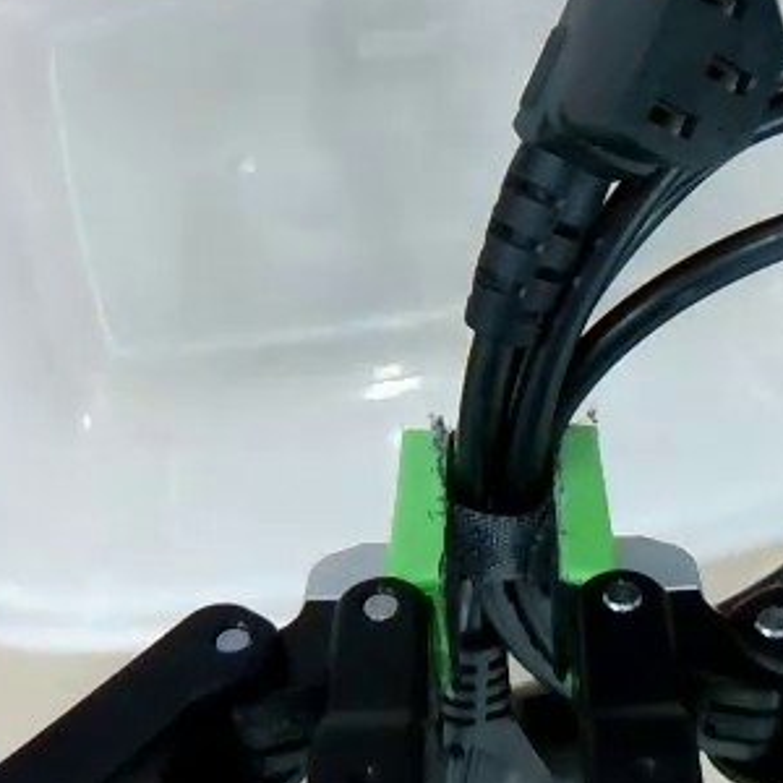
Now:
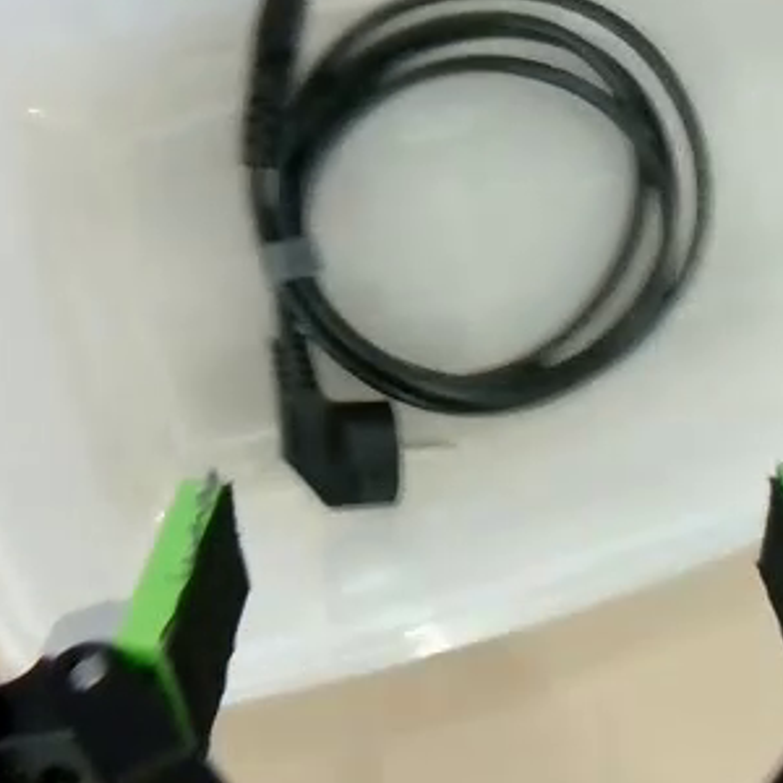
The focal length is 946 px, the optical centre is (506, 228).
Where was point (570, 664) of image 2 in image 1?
hidden
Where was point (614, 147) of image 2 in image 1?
hidden
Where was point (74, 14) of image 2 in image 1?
out of view
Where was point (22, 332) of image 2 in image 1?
out of view
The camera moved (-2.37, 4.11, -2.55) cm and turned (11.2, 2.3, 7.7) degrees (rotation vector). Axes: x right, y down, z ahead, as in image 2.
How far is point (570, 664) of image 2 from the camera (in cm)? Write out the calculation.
Same point in image 1: hidden, so can't triangulate
Depth ≈ 35.5 cm
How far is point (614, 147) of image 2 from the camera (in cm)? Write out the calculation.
Same point in image 1: hidden, so can't triangulate
Depth ≈ 35.3 cm
